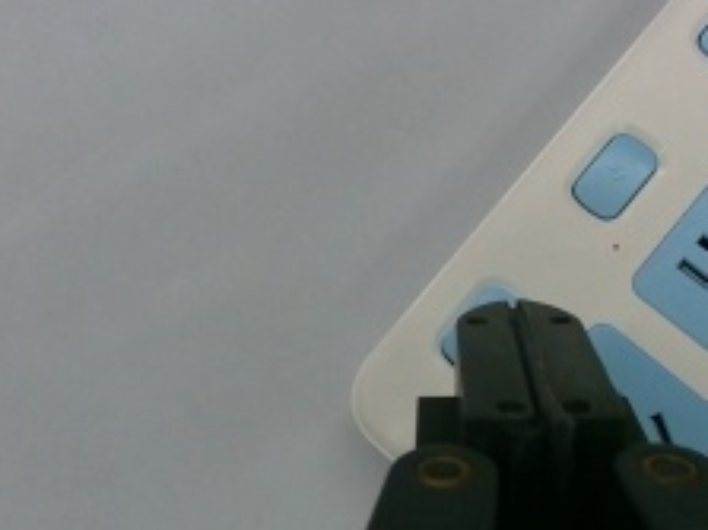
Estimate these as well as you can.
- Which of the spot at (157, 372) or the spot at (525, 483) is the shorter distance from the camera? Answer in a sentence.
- Between the spot at (525, 483) and the spot at (157, 372), the nearer to the camera turns out to be the spot at (525, 483).
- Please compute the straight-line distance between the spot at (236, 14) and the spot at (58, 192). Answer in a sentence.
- The real-world distance between the spot at (236, 14) and the spot at (58, 192) is approximately 70 mm.
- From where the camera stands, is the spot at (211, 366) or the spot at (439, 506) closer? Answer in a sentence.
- Out of the spot at (211, 366) and the spot at (439, 506), closest to the camera is the spot at (439, 506).
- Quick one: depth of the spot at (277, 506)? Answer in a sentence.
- The spot at (277, 506) is at a depth of 171 mm.
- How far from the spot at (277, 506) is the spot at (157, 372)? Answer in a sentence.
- The spot at (157, 372) and the spot at (277, 506) sit about 47 mm from each other.
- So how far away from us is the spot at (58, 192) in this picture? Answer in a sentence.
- Relative to the camera, the spot at (58, 192) sits at a depth of 206 mm.
